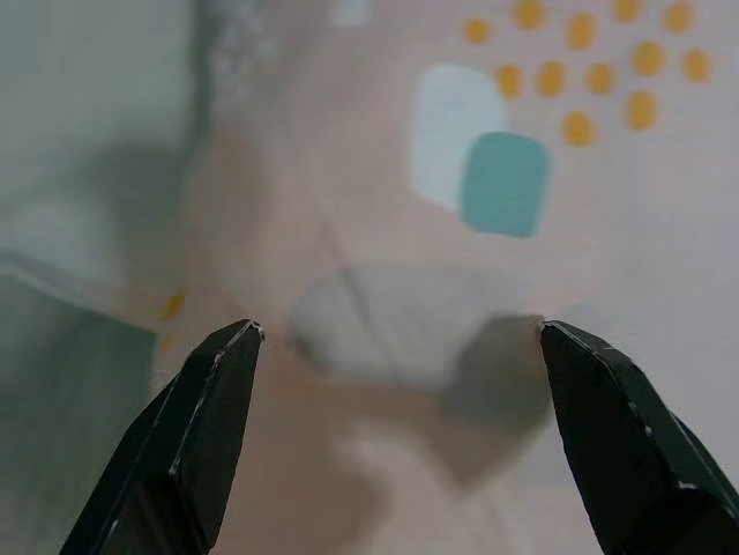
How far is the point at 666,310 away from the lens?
0.112m

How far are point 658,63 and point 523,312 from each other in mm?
67

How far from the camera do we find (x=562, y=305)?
0.115 m

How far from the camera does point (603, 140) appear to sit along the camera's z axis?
0.368 ft

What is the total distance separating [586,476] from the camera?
90 mm

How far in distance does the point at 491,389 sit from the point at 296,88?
9.1 centimetres

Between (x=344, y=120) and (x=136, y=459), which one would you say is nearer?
(x=136, y=459)

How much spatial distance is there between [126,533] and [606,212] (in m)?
0.113

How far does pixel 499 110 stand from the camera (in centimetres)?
11.1

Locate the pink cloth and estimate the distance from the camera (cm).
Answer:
(462,230), 11.3 cm

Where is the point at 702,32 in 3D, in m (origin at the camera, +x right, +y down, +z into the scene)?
(0.076, -0.056, 0.108)

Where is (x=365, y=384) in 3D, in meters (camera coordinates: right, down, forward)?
(-0.002, 0.028, 0.120)

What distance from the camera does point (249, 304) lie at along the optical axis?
13.0 cm

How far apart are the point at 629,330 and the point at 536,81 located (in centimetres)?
6.4

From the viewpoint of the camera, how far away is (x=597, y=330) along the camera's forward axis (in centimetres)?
11.4

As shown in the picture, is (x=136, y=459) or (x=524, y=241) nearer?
(x=136, y=459)

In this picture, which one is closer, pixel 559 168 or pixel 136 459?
pixel 136 459

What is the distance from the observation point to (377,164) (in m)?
0.116
